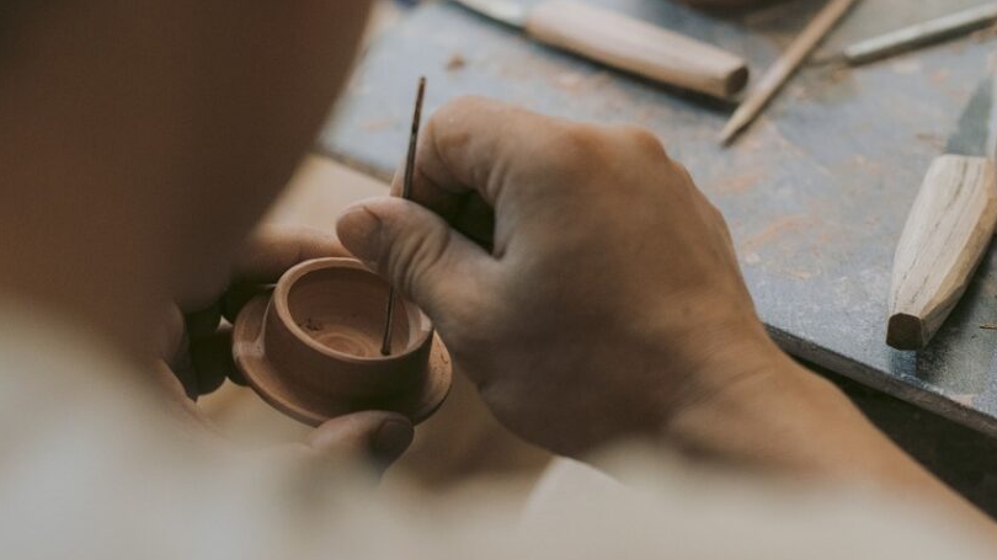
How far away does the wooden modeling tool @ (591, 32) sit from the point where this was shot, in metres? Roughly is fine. Approximately 0.80 m.
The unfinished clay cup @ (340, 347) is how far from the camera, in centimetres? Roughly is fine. Approximately 64 cm.
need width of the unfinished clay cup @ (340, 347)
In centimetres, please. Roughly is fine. Approximately 7 cm.
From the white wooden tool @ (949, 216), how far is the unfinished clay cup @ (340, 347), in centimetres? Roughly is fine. Approximately 21 cm.
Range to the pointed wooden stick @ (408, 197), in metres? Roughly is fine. Approximately 0.59 m.
